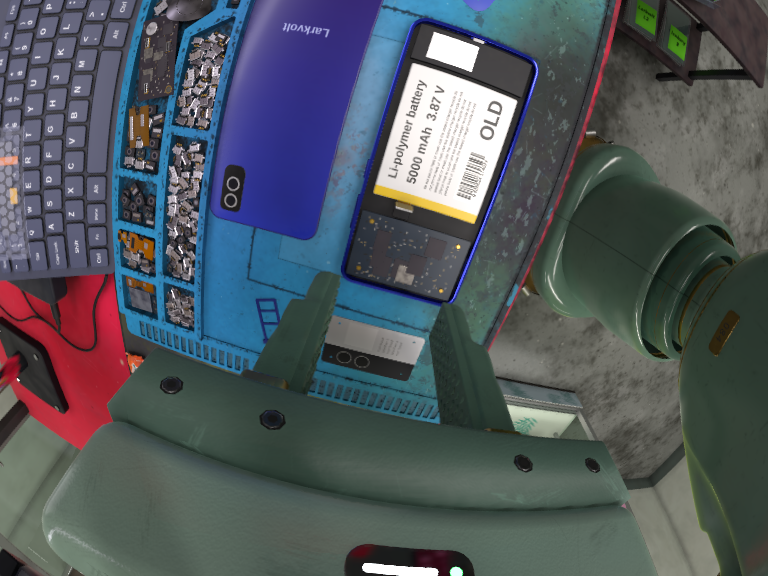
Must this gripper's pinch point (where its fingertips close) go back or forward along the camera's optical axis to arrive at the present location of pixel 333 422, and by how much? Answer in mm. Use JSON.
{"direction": "back", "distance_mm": 93}

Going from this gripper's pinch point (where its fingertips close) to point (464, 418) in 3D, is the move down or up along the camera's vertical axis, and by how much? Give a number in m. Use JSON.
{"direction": "down", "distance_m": 0.028}

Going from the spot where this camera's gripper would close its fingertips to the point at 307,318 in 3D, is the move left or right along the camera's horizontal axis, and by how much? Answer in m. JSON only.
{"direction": "left", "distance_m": 0.026}

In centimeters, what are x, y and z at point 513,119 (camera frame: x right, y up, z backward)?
(7.4, 9.6, -16.9)

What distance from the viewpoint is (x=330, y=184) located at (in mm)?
193

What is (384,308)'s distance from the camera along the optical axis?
0.746ft

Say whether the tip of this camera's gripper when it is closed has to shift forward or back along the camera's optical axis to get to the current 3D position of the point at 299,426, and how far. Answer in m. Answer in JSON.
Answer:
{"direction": "back", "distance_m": 0.097}

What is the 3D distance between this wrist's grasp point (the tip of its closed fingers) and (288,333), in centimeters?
6.1

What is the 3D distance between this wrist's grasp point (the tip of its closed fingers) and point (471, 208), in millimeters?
82

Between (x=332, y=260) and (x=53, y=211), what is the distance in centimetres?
22.1

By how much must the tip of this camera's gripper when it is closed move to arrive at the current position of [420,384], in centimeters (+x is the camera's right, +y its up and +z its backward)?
(2.7, -6.6, -10.3)

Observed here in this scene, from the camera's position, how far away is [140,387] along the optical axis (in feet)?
0.16

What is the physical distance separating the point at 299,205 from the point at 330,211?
0.02m

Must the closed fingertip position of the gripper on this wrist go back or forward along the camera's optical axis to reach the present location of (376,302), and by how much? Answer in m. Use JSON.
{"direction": "forward", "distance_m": 0.073}

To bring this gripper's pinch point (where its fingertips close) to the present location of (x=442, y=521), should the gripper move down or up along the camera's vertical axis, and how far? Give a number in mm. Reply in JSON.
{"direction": "down", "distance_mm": 28}

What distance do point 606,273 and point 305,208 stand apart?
0.58m

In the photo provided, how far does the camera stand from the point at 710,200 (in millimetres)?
854

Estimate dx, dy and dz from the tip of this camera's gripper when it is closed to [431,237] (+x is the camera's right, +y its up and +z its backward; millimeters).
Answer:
(27, 39, -47)

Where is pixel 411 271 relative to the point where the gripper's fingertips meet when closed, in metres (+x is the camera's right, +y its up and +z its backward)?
(0.016, 0.019, -0.057)

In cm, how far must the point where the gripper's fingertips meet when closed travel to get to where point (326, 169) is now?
9.1
